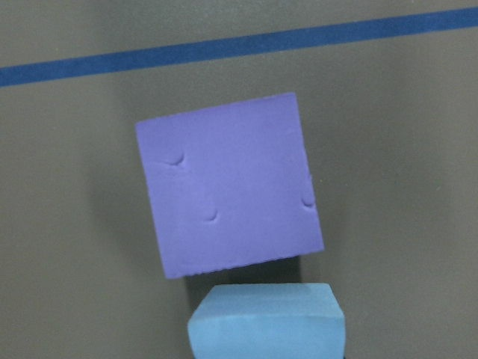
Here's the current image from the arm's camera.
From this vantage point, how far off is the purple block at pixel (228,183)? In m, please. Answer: 0.129 metres
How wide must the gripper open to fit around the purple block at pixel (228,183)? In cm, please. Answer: 6.1 centimetres
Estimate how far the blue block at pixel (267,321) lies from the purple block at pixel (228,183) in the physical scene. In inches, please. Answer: 2.2 inches
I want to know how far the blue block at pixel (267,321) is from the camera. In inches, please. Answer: 5.2 inches
